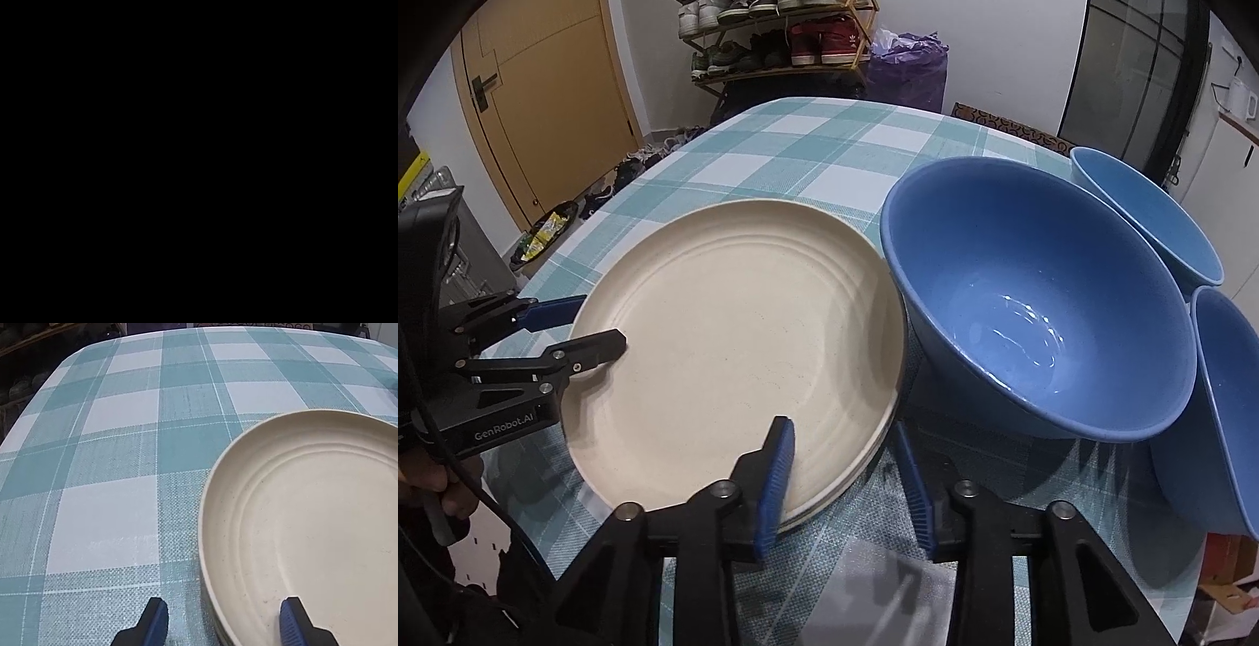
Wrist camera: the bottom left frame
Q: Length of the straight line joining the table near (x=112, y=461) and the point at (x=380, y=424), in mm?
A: Around 206 mm, point to point.
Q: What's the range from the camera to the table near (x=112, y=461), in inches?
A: I'd estimate 9.0 in.
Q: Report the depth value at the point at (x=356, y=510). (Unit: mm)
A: About 159 mm from the camera.
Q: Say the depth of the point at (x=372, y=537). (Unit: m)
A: Roughly 0.147 m from the viewpoint.
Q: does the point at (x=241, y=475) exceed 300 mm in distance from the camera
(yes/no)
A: No
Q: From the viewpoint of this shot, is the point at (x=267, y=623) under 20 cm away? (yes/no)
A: Yes
